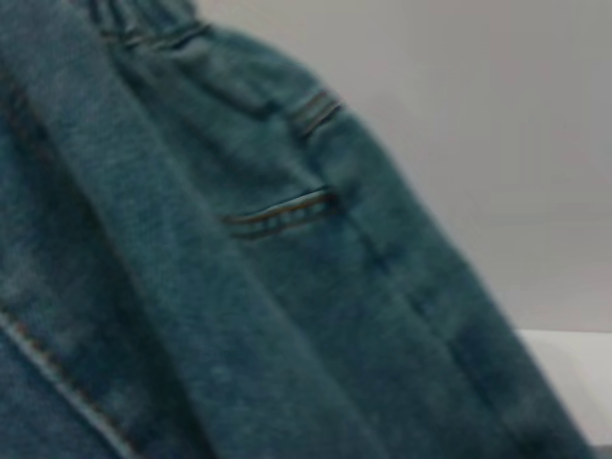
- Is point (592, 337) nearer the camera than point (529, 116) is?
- No
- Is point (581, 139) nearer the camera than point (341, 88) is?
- Yes
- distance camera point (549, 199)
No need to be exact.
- 302 millimetres
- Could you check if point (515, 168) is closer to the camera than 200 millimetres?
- No
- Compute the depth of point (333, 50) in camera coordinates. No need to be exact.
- 311 millimetres
